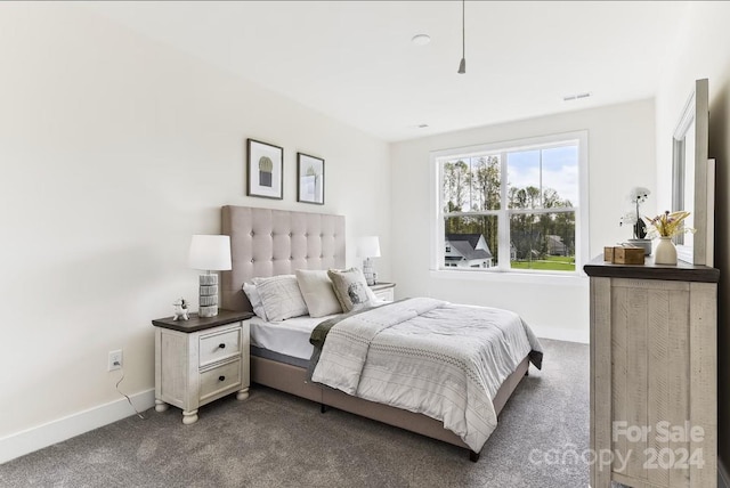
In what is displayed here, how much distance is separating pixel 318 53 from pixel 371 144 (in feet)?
7.68

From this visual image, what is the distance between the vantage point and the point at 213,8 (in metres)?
2.37

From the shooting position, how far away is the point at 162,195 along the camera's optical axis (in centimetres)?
278

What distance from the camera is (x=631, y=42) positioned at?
2779 millimetres

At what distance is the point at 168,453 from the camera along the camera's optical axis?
2.10m

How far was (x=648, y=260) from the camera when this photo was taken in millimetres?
1998

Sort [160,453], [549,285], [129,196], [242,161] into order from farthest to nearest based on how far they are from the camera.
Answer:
[549,285] > [242,161] > [129,196] > [160,453]

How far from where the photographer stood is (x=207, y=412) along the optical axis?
2.61 metres

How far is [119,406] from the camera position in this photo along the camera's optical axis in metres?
2.51

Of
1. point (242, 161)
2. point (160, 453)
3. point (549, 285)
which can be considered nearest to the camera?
point (160, 453)

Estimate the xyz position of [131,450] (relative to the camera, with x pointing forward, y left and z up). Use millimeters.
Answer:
(2135, 1331, -1181)

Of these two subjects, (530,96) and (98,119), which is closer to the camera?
(98,119)

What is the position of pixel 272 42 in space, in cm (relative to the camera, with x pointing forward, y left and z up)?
(276, 69, 149)

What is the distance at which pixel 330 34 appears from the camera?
2652mm

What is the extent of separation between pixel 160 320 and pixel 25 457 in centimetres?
95

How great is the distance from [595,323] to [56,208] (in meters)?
3.00

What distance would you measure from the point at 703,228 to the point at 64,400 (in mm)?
3539

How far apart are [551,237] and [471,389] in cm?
321

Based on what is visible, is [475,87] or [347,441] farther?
[475,87]

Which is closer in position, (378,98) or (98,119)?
(98,119)

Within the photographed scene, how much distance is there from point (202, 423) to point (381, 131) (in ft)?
13.0

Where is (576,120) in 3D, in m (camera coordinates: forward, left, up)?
(4.29, -2.43, 1.42)

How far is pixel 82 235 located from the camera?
237 centimetres
